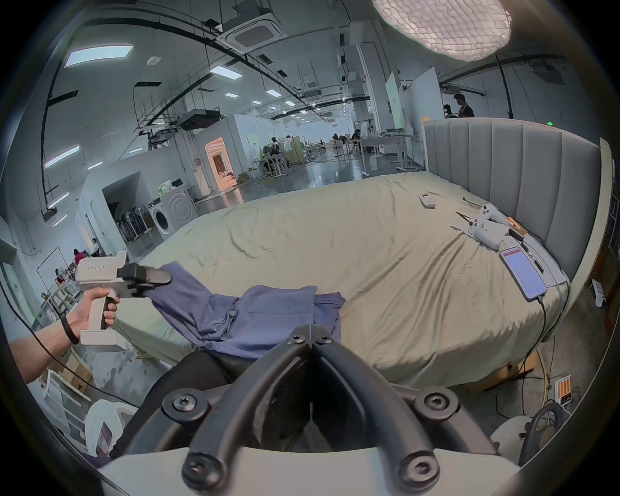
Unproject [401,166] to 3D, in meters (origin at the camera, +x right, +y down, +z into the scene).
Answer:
(1.870, -1.667, 3.211)

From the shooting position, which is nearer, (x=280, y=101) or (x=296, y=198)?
(x=296, y=198)

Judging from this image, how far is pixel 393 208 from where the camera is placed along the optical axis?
643 mm

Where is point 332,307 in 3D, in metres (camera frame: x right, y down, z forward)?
(0.038, 0.103, 0.304)

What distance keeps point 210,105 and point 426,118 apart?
840.2cm

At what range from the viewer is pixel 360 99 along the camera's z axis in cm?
546.2

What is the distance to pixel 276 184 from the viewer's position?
469.5 centimetres

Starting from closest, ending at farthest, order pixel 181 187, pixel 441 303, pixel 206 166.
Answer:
pixel 441 303 → pixel 181 187 → pixel 206 166

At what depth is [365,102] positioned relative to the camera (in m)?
5.490

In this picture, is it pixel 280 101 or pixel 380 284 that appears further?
pixel 280 101

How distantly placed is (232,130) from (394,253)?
25.870 ft

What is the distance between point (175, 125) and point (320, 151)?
6289mm

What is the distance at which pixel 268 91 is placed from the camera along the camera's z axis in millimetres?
5580

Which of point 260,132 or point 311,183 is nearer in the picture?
point 311,183

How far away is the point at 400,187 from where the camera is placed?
82.4cm

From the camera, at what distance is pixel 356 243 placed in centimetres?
50.2

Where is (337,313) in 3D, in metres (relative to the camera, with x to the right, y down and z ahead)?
(0.049, 0.114, 0.307)

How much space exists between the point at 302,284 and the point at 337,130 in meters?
7.715

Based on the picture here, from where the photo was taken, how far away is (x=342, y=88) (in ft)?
17.900

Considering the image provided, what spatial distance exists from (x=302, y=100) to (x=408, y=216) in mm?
7933

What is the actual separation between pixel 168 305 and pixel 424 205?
0.842 metres

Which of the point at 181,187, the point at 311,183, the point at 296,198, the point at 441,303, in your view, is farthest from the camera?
the point at 311,183

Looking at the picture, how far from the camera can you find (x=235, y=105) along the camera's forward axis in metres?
5.720
